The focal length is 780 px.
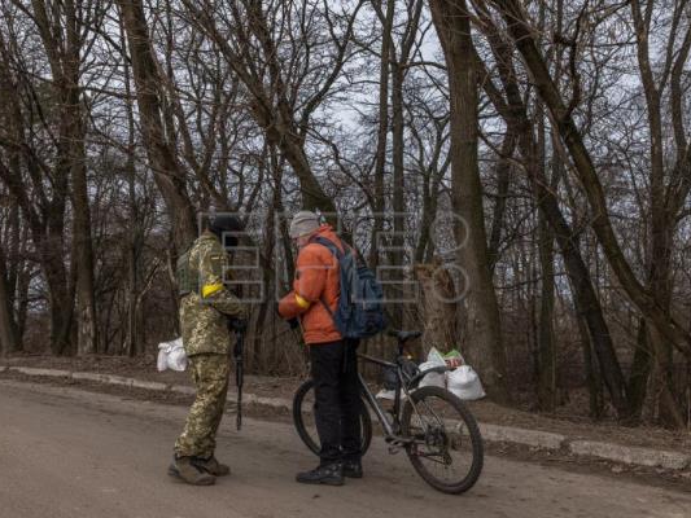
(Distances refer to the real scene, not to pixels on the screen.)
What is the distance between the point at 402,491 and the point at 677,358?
11.8 m

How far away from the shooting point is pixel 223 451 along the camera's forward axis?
6.56 metres

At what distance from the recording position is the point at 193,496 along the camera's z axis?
5023 mm

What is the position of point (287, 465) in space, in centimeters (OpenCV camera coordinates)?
(-46, 163, 614)

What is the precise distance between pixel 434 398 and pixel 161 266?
69.0 feet

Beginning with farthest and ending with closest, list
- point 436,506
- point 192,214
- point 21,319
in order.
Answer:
point 21,319 > point 192,214 > point 436,506

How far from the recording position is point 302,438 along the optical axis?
21.8ft

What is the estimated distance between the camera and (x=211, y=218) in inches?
225

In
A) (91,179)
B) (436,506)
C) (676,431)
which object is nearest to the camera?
(436,506)

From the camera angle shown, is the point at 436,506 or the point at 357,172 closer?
the point at 436,506

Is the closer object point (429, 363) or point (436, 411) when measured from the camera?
point (436, 411)

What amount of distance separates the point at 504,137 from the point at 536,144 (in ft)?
5.37

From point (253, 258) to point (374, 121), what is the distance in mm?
5080

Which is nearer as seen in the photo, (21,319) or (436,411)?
(436,411)

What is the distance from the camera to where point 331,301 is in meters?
5.48

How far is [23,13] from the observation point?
17.0 m

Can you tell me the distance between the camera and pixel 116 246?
25518 millimetres

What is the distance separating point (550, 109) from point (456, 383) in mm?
3386

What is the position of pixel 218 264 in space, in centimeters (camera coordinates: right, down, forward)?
(-89, 4, 544)

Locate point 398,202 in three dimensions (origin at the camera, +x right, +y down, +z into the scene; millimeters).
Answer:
(1313, -1394, 19346)

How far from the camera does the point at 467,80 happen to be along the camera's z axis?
31.2ft

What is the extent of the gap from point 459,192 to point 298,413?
3.89m

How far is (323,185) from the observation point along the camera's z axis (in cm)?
1642
